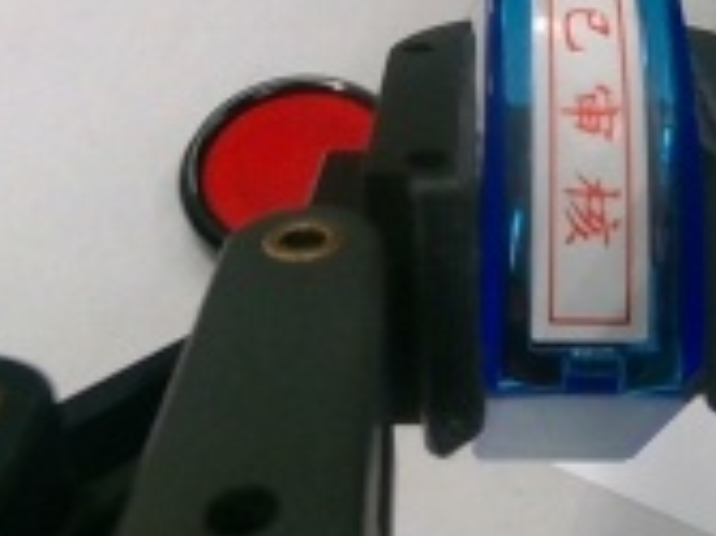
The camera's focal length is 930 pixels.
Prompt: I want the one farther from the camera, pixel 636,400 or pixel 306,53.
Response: Pixel 306,53 is further away.

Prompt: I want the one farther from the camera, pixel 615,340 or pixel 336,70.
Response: Pixel 336,70 is further away.

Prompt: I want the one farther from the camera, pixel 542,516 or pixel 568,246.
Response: Pixel 542,516 is further away.

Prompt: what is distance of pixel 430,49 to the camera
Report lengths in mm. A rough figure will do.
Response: Depth: 109 millimeters.

